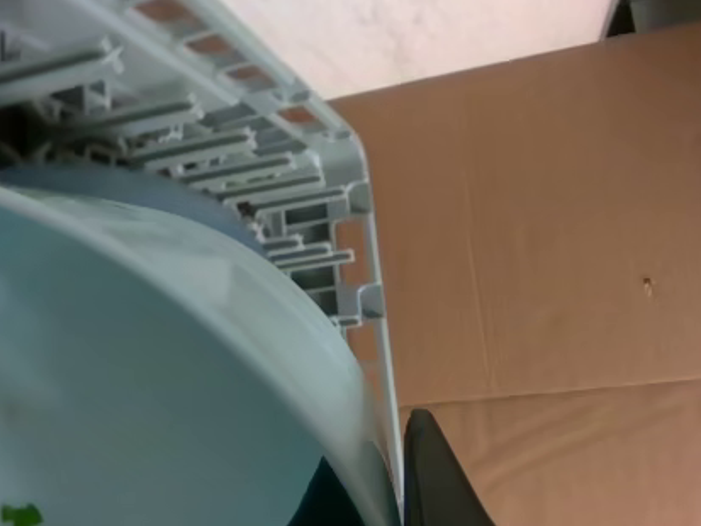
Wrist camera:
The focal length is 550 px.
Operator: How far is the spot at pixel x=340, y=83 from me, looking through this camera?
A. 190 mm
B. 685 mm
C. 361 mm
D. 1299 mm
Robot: B.
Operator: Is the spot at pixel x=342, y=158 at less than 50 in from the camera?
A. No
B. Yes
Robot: B.
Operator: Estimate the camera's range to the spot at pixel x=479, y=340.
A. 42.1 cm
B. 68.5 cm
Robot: B.
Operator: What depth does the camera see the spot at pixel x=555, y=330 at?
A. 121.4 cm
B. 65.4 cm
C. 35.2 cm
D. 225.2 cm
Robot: B.
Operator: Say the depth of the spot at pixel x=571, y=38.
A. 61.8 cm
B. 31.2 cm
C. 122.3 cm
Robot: A.
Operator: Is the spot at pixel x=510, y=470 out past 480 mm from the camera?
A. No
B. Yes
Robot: B.
